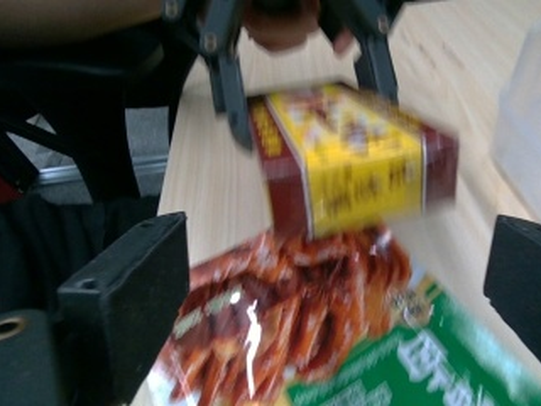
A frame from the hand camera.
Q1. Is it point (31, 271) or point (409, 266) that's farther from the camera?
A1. Point (31, 271).

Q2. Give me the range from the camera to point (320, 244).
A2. Approx. 22.6 cm.

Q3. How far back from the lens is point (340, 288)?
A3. Approx. 20.2 cm.

